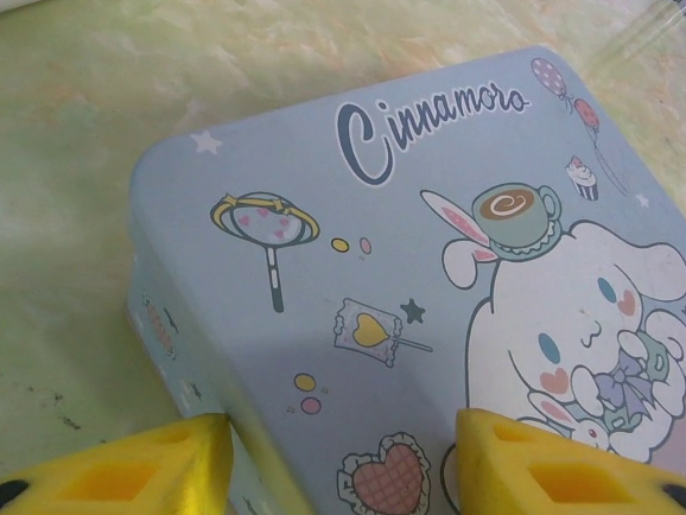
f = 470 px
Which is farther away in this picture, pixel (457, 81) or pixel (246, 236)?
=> Pixel (457, 81)
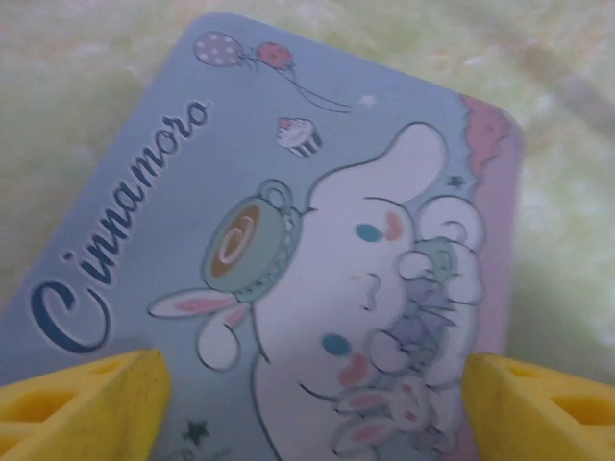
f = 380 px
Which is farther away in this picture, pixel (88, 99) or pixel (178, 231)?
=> Pixel (88, 99)
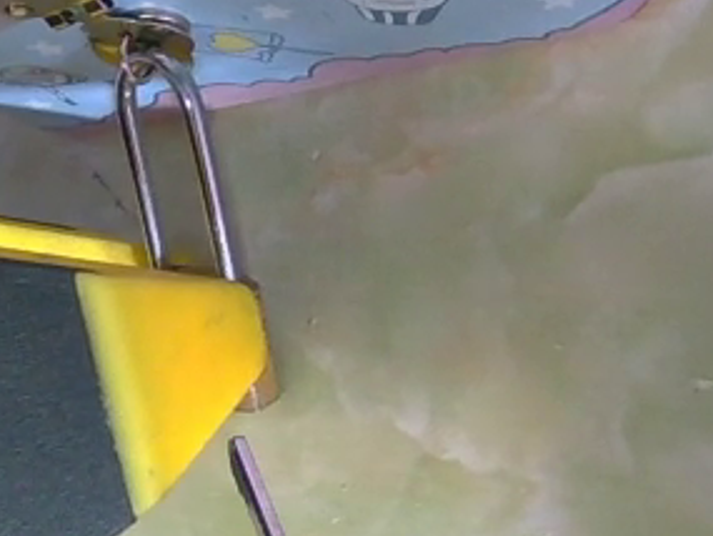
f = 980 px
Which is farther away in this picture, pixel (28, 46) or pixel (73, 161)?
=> Pixel (73, 161)
